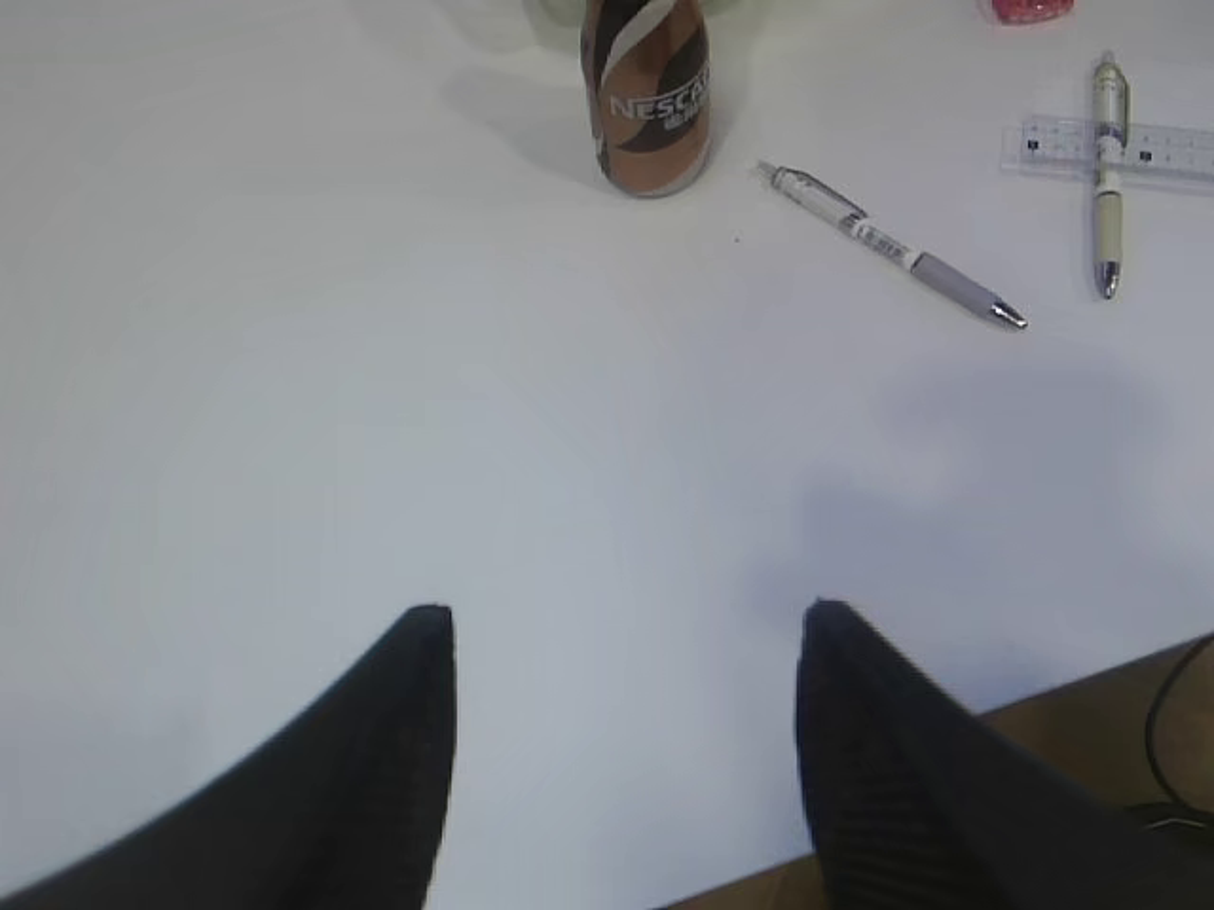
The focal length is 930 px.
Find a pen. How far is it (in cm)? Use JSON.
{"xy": [807, 190], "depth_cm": 45.2}
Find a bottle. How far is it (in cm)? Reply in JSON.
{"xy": [642, 46], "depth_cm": 38.9}
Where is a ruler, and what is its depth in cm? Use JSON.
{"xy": [1051, 146], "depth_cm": 45.0}
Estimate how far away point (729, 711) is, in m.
0.36
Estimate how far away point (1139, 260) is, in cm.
42.3
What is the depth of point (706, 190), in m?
0.47
